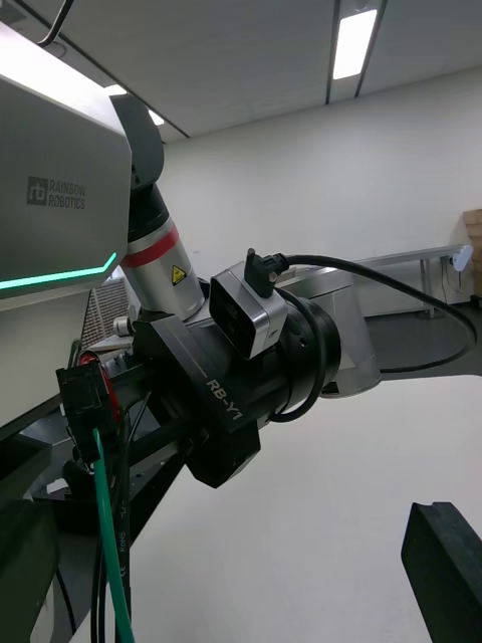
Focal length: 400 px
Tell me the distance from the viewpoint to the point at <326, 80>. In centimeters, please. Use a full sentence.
In this image, the depth of the point at <326, 80> is roughly 433.6 centimeters.
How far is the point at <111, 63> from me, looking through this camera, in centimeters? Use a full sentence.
The point at <111, 63> is at a depth of 347.7 centimeters.
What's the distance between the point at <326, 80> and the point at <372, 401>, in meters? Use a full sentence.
The distance of the point at <326, 80> from the point at <372, 401> is about 4.435 meters.
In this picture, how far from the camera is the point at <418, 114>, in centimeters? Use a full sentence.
Seen from the camera, the point at <418, 114> lies at a depth of 465.9 centimeters.
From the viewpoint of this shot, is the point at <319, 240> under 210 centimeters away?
no
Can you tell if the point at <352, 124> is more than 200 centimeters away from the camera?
yes
